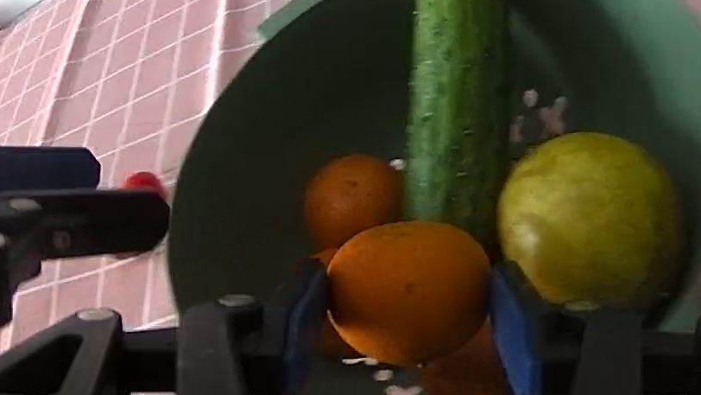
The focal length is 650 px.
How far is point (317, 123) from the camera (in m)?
0.283
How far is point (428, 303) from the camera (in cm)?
13.2
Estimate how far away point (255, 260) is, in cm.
24.6
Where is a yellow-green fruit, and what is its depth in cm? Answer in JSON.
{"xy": [590, 219], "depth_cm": 18.8}
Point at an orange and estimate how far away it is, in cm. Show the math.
Pixel: (408, 285)
Edges: (408, 222), (408, 365)
Size in pixels = 365 - 222 = 143 px
Real size ≈ 3.2 cm
Distance from the camera = focal length · real size / size in pixels = 650 · 3.2 / 143 = 14.5 cm
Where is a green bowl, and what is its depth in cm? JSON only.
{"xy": [600, 35], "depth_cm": 24.8}
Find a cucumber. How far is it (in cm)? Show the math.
Pixel: (461, 51)
Edges: (410, 91), (509, 96)
Size in pixels = √((509 - 410)² + (96 - 91)²) = 99 px
Real size ≈ 3.6 cm
Distance from the camera = focal length · real size / size in pixels = 650 · 3.6 / 99 = 23.6 cm
